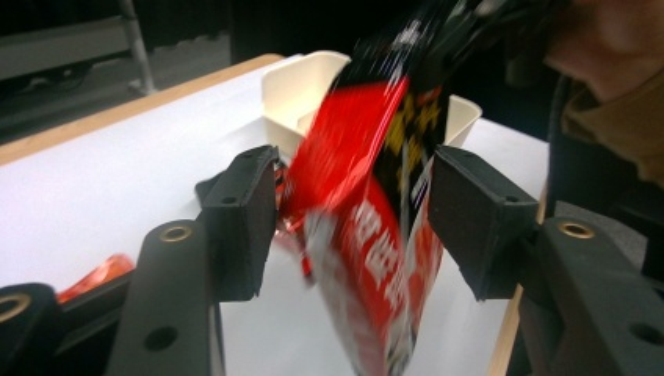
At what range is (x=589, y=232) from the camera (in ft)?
0.236

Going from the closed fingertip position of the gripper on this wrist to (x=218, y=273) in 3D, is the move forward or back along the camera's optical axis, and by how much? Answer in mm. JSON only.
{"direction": "back", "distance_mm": 25}

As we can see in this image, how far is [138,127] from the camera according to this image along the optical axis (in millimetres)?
452

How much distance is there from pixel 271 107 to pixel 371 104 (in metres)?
0.332

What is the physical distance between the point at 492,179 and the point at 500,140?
0.493 m

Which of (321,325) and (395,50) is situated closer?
(395,50)

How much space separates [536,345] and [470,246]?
0.027m

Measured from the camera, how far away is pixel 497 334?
0.903 ft

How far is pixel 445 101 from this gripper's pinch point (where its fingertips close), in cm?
9.7

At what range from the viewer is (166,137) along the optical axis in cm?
44.2

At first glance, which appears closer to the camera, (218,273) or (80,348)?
(80,348)

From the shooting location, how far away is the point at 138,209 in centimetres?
34.1

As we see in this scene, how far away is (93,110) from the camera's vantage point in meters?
1.678

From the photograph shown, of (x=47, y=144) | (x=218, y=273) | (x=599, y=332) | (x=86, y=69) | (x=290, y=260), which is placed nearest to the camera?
(x=599, y=332)

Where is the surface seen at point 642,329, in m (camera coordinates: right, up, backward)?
(0.048, -0.022, -0.052)

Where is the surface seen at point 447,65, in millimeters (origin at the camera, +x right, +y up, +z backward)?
(56, 60, -164)

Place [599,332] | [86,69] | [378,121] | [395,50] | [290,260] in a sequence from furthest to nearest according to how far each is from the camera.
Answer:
1. [86,69]
2. [290,260]
3. [395,50]
4. [378,121]
5. [599,332]

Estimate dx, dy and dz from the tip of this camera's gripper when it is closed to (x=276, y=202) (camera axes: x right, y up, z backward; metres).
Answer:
(-0.024, -0.010, -0.012)

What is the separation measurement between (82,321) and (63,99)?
85.73 inches

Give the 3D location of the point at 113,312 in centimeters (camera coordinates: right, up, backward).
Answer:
(-4.4, -2.5, -6.8)

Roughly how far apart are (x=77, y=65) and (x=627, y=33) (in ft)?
7.840

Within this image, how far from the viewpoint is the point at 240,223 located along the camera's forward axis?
3.12 inches

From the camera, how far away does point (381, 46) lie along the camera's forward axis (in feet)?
0.467

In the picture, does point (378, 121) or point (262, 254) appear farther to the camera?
point (378, 121)

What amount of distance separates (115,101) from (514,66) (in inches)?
79.02

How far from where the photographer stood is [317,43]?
145.1 centimetres

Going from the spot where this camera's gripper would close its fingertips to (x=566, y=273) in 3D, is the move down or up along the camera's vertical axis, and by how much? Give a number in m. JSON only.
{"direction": "down", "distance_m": 0.020}
